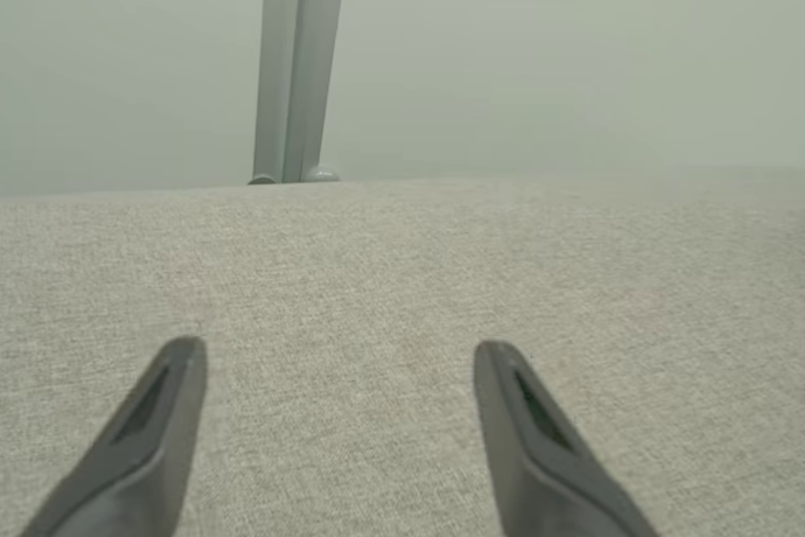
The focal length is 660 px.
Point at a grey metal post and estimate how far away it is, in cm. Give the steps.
Position in the image: (299, 21)
Endpoints: (262, 16), (336, 22)
Span in pixels = sqrt((336 - 262)**2 + (22 - 16)**2) = 74 px
Real span ~ 7.0 cm
Depth = focal length * real span / span in pixels = 660 * 7.0 / 74 = 62.4 cm
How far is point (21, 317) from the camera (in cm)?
22.4
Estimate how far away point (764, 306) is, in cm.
29.1
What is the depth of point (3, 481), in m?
0.168
